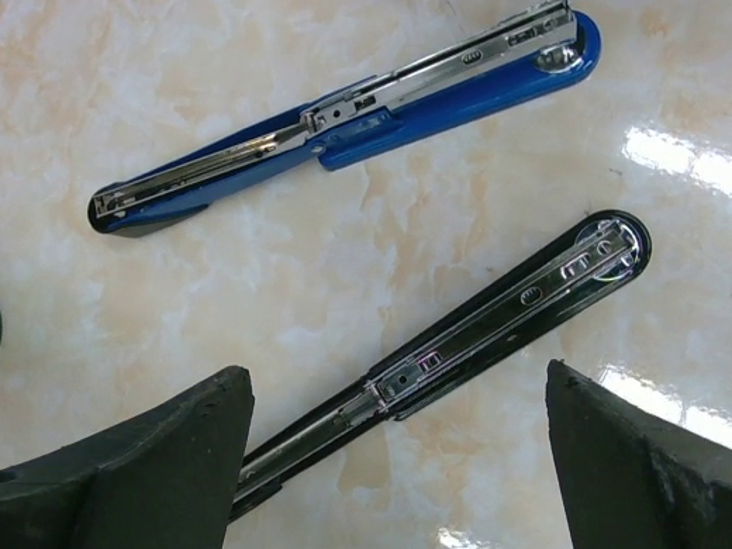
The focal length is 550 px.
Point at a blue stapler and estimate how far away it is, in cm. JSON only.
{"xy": [539, 51], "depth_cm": 25.3}
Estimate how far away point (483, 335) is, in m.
0.252
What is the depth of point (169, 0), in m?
0.337
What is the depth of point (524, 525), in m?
0.267
